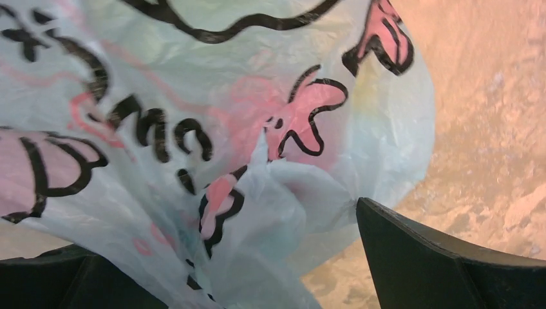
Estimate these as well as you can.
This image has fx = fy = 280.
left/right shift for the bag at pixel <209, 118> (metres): left 0.043
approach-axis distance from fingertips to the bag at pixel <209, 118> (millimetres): 63
